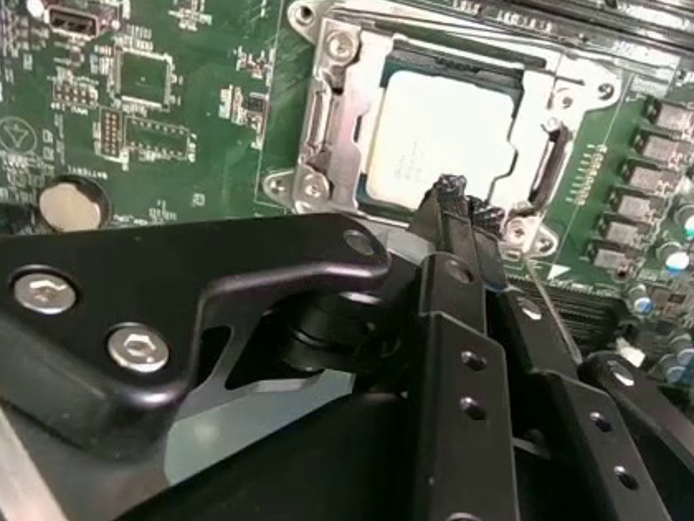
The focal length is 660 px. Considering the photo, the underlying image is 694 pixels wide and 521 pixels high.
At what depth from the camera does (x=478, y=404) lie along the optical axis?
0.269 feet

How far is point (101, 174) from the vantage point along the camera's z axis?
22.5cm

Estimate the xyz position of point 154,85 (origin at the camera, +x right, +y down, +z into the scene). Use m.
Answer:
(-0.059, -0.054, 0.208)

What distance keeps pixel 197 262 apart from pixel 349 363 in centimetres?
3.4

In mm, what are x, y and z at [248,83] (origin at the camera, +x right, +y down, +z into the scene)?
(-30, -54, 205)

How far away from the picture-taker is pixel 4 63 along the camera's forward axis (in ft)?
0.685

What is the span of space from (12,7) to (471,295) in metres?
0.168

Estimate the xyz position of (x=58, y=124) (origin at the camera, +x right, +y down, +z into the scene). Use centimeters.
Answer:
(-9.2, -4.3, 21.8)

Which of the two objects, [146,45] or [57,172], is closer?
[146,45]

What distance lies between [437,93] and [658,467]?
12.8 centimetres

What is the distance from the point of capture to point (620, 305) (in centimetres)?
23.4

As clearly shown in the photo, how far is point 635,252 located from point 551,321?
0.402ft

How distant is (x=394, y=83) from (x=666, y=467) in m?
0.133

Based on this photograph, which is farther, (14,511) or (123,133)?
(123,133)

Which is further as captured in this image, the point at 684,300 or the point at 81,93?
the point at 684,300

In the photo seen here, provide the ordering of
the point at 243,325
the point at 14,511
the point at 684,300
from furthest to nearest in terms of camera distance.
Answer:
the point at 684,300 > the point at 243,325 > the point at 14,511

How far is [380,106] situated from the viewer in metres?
0.198

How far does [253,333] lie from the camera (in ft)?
0.357

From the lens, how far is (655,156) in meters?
0.199

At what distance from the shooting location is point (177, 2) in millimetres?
195

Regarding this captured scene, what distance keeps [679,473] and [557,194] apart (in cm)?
13.4

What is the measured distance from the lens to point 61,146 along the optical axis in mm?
221

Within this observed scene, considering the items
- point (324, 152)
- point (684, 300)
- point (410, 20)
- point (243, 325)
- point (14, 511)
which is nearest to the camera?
point (14, 511)
